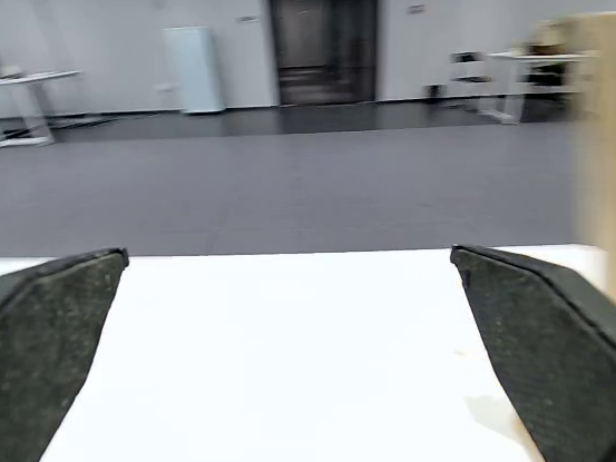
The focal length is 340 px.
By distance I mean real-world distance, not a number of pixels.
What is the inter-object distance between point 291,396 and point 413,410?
0.303 ft

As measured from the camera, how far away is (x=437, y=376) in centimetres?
27.0

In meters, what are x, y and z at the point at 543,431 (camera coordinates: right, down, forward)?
(0.045, 0.039, 0.064)

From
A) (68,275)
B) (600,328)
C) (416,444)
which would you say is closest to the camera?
(600,328)

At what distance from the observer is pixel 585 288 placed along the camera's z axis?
0.062m

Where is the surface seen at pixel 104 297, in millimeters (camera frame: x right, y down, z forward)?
(-52, 17, 86)

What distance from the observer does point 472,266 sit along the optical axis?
8.7 centimetres

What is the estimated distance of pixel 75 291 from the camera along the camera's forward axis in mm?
76

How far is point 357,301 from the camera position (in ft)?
1.158

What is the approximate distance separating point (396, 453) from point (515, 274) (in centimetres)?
20.2

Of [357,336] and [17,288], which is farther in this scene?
[357,336]

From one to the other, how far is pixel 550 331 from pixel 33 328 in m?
0.097

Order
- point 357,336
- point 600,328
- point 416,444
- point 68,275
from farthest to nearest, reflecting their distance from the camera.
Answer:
point 357,336, point 416,444, point 68,275, point 600,328

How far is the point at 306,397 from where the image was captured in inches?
10.05

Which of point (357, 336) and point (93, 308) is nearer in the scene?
point (93, 308)

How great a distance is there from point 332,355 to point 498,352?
0.751ft

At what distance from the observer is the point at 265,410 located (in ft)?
0.811

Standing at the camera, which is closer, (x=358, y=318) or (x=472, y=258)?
(x=472, y=258)

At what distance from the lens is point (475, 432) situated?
9.04 inches

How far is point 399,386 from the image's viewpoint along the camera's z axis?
0.863ft

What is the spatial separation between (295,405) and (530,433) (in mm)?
211

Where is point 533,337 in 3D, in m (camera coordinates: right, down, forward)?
(0.044, 0.021, 0.066)

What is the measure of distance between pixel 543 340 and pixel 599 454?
0.062ft
